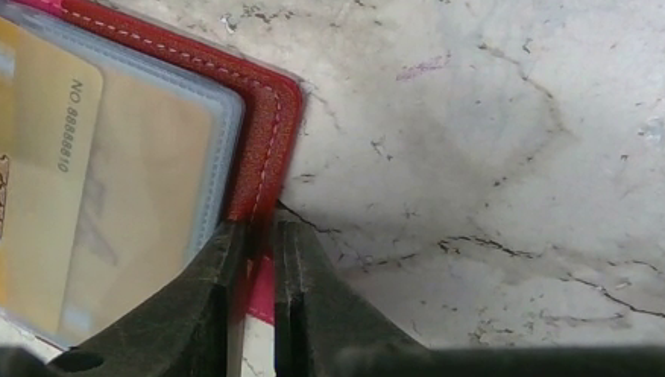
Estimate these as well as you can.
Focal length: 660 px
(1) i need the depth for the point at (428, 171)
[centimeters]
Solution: 13.5 centimeters
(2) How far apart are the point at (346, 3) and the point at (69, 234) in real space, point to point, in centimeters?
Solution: 9.2 centimeters
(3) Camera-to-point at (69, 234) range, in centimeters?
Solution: 16.3 centimeters
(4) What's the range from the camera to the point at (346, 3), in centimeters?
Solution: 12.5 centimeters
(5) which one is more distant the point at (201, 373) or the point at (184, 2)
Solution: The point at (184, 2)
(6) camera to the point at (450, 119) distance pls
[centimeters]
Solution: 12.9 centimeters
